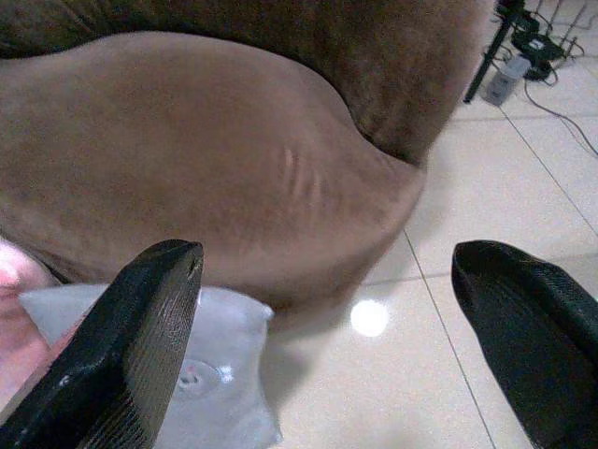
how far is the surface at 273,181 from the grey pillow near 210,375 in real life
[a] 396 mm
[b] 258 mm
b
Is the grey pillow near 210,375 or is the surface at 273,181 the farther one from the camera?
[a] the grey pillow near 210,375
[b] the surface at 273,181
b
depth from camera for the surface at 428,352
[a] 807 mm
[b] 3487 mm
[c] 1677 mm
a
For this image, determine the depth of the surface at 349,149.
[a] 1275 mm
[b] 604 mm
b
What depth would a depth sensor at the camera report for the surface at 219,128?
[a] 282 mm
[b] 567 mm
b
